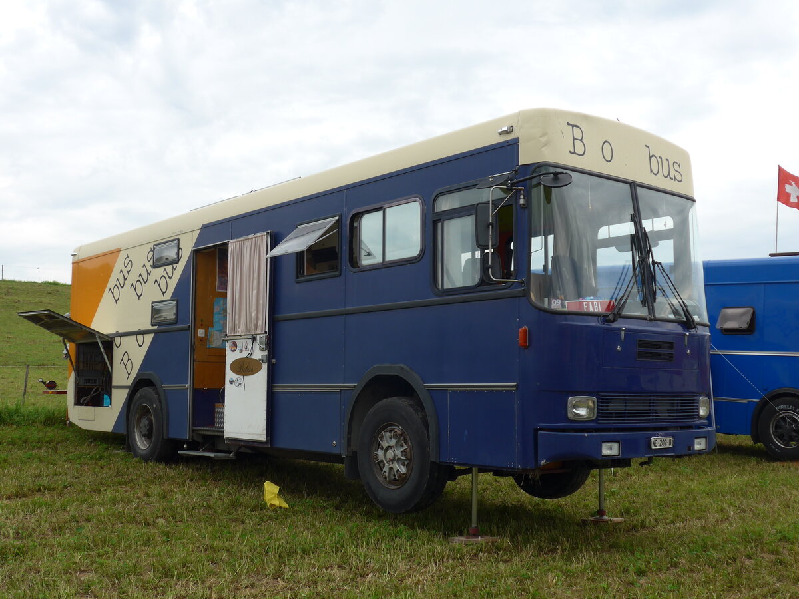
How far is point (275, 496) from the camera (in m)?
8.281
